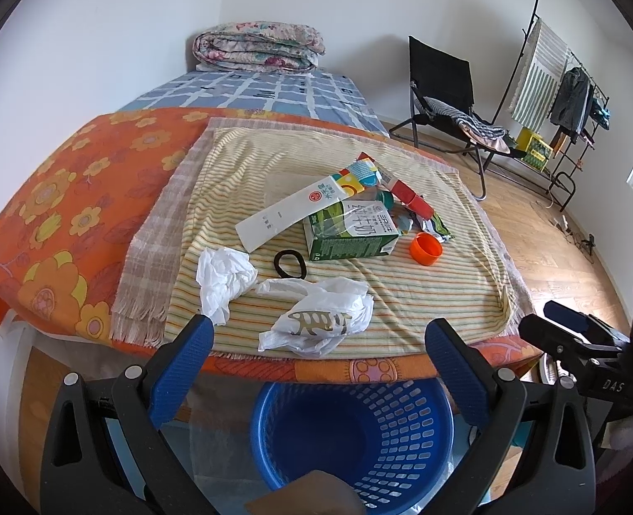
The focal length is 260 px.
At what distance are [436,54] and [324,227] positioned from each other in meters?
1.883

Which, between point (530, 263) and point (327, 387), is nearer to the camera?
point (327, 387)

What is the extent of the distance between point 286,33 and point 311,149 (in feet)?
3.523

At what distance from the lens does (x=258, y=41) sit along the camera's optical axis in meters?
0.996

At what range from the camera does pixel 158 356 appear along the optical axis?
7.5cm

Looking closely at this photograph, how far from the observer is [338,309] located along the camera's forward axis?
8.34 inches

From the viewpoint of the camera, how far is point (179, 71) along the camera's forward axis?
0.961m

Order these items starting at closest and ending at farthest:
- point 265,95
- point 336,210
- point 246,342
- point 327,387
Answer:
point 246,342, point 336,210, point 327,387, point 265,95

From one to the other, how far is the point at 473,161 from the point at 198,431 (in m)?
2.348

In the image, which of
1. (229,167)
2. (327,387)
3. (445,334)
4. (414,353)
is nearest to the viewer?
(445,334)

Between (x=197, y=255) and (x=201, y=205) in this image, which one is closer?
(x=197, y=255)

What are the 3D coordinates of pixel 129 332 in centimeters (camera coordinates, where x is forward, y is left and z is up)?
(20.5, 19.3, -8.0)

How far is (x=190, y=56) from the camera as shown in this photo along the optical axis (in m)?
0.994

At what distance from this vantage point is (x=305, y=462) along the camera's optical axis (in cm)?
37.7

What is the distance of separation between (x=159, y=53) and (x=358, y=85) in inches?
55.50

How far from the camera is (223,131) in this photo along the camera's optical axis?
46.5cm

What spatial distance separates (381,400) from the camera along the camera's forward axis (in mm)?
396

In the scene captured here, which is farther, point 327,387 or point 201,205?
point 327,387

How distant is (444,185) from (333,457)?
64.0 centimetres

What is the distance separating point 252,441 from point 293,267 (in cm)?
20.4

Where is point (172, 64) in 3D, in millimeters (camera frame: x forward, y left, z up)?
(874, 740, 972)

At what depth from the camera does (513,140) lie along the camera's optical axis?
145.0 centimetres

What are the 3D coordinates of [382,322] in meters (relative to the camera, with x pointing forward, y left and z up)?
(0.277, -0.075, -0.074)
